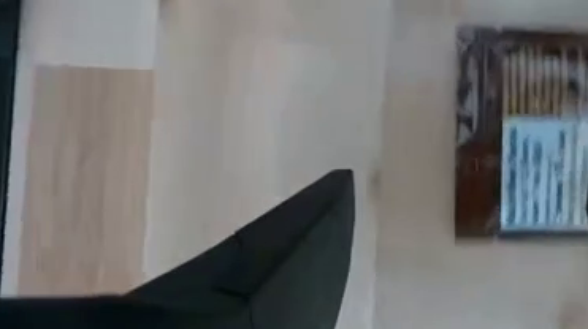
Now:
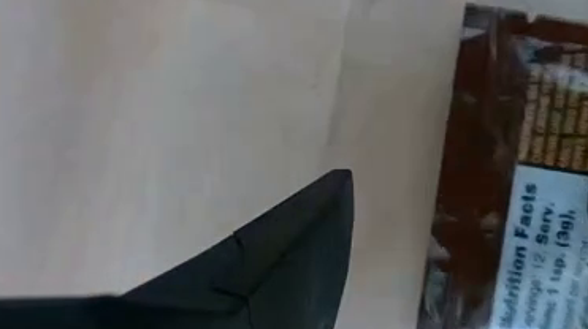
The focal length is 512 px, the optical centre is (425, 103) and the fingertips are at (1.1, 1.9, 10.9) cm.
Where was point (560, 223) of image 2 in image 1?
[534, 150]
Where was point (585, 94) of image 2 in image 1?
[537, 69]
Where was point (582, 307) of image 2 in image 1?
[555, 202]
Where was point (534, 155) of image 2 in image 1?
[513, 109]
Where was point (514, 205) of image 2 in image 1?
[505, 143]
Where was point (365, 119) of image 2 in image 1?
[402, 108]
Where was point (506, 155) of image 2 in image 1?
[495, 114]
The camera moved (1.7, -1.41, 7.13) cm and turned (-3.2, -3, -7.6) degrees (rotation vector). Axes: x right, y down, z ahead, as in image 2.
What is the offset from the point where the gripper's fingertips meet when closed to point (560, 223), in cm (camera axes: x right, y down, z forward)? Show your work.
Match in image 1: (534, 150)
Lens distortion: small
With the camera's turn undone = (534, 150) rotated by (3.2, 3, 7.6) degrees = (556, 138)
Parallax in y = 138 - 223 = -85 px
Pixels from centre = 138 - 103 = 35 px
Depth = (focal length * move down - pixels from centre * move ahead) / parallax = (512 * (-1.41) - 35 * 7.13) / (-85) = (-721.92 - 249.55) / (-85) = -971.47 / (-85) = 11.4 cm
Right of the camera = (x - centre x) * depth / focal length = (560 - 425) * 11.4 / 512 = 3.0 cm
Down from the camera = (y - centre y) * depth / focal length = (223 - 103) * 11.4 / 512 = 2.7 cm
Offset = (right, down, depth) - fingertips = (3.0, 2.7, 11.4) - (1.1, 1.9, 10.9) = (1.9, 0.8, 0.5) cm
Between the fingers? yes
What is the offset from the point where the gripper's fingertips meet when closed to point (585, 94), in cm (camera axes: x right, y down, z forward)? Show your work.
Match in image 1: (537, 69)
Lens distortion: small
With the camera's turn undone = (537, 69) rotated by (3.2, 3, 7.6) degrees = (571, 57)
Parallax in y = 57 - 94 = -37 px
Pixels from centre = 57 - 103 = -46 px
Depth = (focal length * move down - pixels from centre * move ahead) / parallax = (512 * (-1.41) - (-46) * 7.13) / (-37) = (-721.92 - (-327.98)) / (-37) = -393.94 / (-37) = 10.6 cm
Right of the camera = (x - centre x) * depth / focal length = (585 - 425) * 10.6 / 512 = 3.3 cm
Down from the camera = (y - centre y) * depth / focal length = (94 - 103) * 10.6 / 512 = -0.2 cm
Offset = (right, down, depth) - fingertips = (3.3, -0.2, 10.6) - (1.1, 1.9, 10.9) = (2.2, -2.1, -0.3) cm
Between the fingers? no
